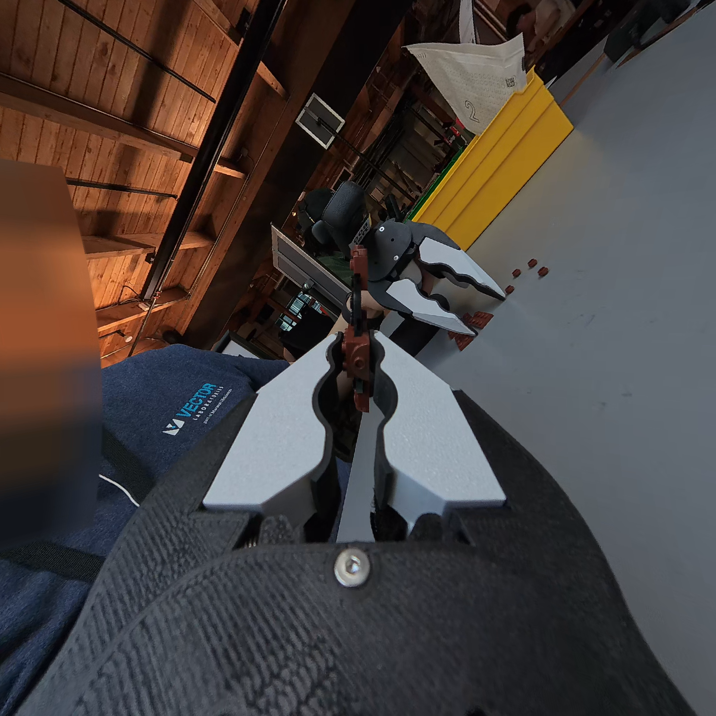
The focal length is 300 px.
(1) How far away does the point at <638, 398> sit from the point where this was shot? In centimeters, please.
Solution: 12.7 cm.
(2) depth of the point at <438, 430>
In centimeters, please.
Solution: 8.1 cm.
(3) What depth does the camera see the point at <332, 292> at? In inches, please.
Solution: 34.7 in.
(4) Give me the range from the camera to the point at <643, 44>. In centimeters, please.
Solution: 40.8 cm.
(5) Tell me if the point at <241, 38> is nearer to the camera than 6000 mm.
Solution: Yes.
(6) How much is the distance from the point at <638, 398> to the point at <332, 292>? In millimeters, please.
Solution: 806 mm.
